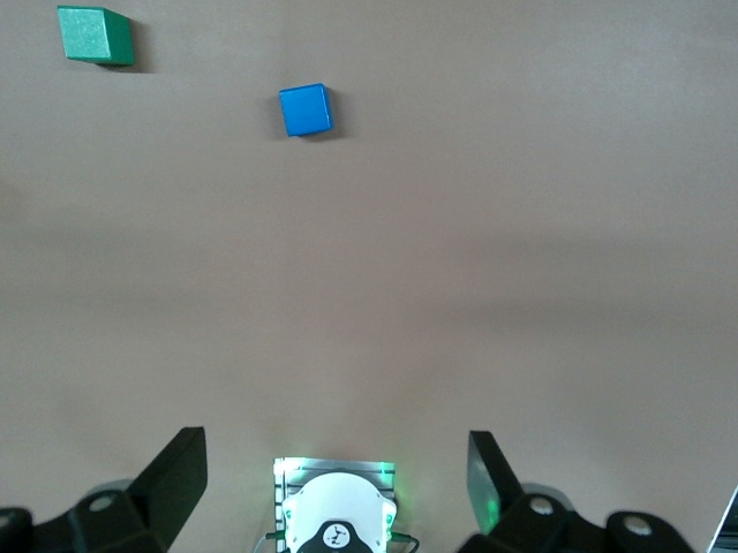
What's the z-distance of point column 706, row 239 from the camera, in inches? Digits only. 23.3
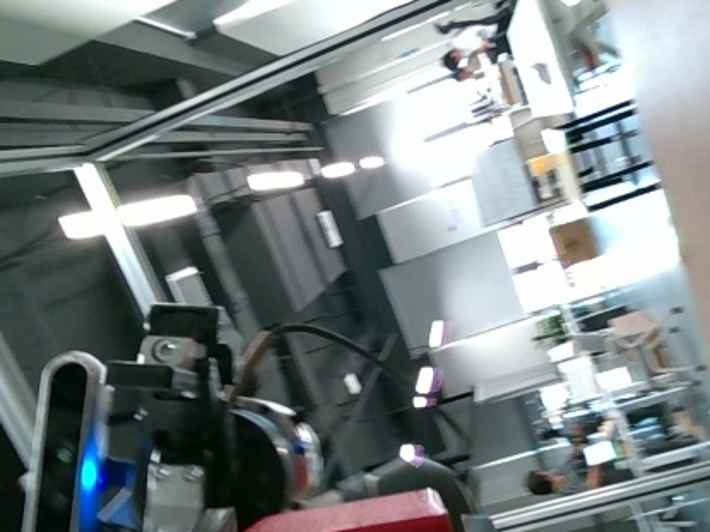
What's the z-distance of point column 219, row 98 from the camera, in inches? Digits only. 54.2
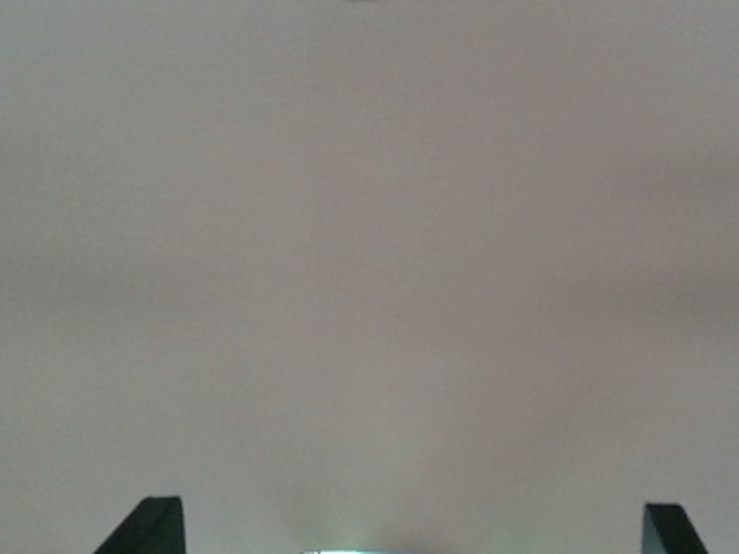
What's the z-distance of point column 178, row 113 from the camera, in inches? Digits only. 23.5
